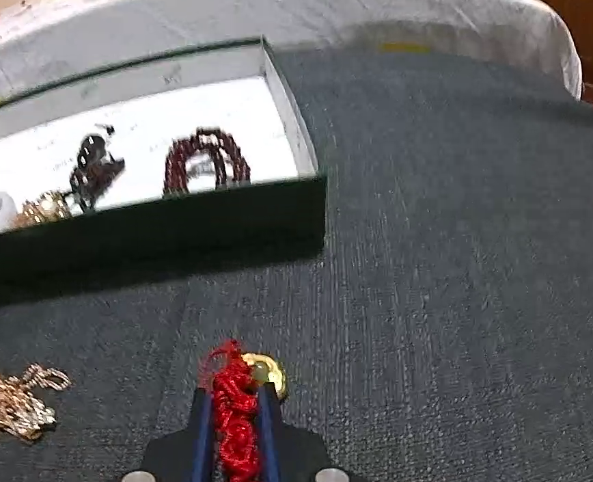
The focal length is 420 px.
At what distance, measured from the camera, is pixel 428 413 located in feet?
0.401

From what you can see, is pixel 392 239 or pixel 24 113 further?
pixel 24 113

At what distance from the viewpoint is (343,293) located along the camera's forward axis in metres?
0.160

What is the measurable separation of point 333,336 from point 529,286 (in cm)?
9.0

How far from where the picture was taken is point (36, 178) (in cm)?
24.0

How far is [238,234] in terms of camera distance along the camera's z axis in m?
0.167

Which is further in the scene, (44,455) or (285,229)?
(285,229)

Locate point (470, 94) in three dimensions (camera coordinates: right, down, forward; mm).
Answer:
(136, -115, 290)

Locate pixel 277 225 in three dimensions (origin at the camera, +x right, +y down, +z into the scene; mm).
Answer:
(-7, -6, 167)

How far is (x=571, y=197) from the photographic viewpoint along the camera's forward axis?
0.203 meters

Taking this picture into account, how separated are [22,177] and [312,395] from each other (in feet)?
0.806

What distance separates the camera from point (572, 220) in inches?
7.48

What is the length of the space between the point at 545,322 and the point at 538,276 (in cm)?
2.5

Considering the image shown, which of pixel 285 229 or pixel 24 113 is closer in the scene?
pixel 285 229

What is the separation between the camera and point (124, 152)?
0.249 m

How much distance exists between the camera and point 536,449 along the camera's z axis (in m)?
0.109

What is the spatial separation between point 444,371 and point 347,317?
4.1 cm

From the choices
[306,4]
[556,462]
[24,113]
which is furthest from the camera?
[306,4]

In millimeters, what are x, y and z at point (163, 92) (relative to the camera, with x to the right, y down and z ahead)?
(-104, -124, 316)

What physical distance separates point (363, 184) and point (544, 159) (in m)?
0.130

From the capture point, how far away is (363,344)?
5.60 inches

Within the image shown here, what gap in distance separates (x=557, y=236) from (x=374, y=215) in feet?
0.314

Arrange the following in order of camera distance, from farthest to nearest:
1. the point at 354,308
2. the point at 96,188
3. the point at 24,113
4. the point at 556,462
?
1. the point at 24,113
2. the point at 96,188
3. the point at 354,308
4. the point at 556,462
